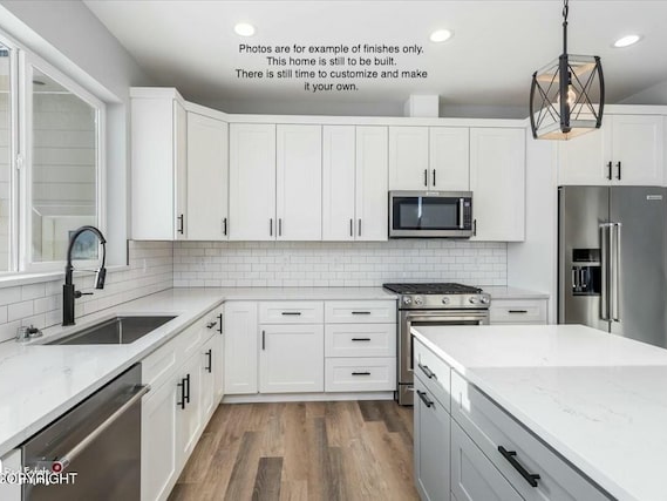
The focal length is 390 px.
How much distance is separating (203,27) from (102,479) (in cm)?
250

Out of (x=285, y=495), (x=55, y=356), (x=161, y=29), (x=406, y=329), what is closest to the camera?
(x=55, y=356)

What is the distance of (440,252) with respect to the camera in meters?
3.93

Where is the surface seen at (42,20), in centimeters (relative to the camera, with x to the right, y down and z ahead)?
(-141, -111, 185)

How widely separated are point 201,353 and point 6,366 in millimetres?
1272

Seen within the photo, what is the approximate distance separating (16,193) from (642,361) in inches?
110

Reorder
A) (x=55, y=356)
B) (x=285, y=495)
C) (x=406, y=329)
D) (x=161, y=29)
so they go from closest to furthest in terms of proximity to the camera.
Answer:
1. (x=55, y=356)
2. (x=285, y=495)
3. (x=161, y=29)
4. (x=406, y=329)

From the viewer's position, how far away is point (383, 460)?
244 centimetres

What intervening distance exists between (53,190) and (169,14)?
1252mm

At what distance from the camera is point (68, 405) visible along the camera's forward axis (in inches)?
40.9

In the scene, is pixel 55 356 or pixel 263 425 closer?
pixel 55 356

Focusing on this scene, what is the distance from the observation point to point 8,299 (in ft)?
5.49

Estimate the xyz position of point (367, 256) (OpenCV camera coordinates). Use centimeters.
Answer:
(34, 6, 388)

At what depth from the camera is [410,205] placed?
3.49 metres

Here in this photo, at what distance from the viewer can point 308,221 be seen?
351 centimetres

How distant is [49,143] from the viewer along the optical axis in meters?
2.17

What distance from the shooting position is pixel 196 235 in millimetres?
3196

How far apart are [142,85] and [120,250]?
1.37 m

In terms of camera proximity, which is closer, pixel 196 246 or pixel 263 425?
pixel 263 425

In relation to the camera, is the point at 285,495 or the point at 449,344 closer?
the point at 449,344

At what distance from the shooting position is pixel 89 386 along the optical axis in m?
1.14

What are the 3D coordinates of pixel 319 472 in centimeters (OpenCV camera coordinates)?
(-8, 131, 230)

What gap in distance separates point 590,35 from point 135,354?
3258 mm
